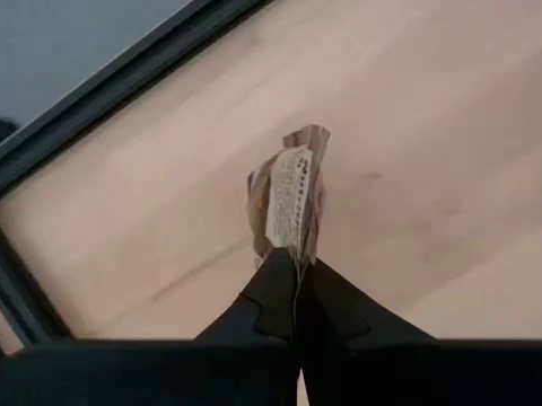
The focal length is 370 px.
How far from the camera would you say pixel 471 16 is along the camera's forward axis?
0.705 ft

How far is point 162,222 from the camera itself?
0.236m

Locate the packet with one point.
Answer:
[291, 208]

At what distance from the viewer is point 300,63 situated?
0.727 feet

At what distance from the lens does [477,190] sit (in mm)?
225

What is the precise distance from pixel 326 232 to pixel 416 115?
0.289 ft

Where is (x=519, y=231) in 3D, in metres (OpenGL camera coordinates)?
(0.150, -0.018, -0.226)

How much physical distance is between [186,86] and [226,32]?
0.132 ft

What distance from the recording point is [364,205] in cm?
22.9

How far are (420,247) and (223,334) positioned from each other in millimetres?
198

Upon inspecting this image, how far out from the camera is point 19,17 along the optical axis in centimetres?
22.4

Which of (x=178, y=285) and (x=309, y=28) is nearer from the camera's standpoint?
(x=309, y=28)

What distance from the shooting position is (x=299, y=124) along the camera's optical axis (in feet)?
0.739

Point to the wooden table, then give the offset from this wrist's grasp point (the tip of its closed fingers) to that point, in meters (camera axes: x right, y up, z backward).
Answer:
(477, 158), offset (0.118, 0.047, -0.113)

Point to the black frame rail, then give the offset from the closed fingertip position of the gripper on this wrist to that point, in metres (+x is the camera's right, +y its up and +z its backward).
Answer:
(104, 96), offset (-0.104, 0.083, -0.102)

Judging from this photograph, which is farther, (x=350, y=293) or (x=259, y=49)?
(x=259, y=49)

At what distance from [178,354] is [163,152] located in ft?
0.692

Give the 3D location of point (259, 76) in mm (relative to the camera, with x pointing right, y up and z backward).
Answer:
(-7, 77, -223)

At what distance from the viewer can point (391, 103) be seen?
222 mm

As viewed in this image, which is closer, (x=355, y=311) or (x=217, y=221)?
(x=355, y=311)
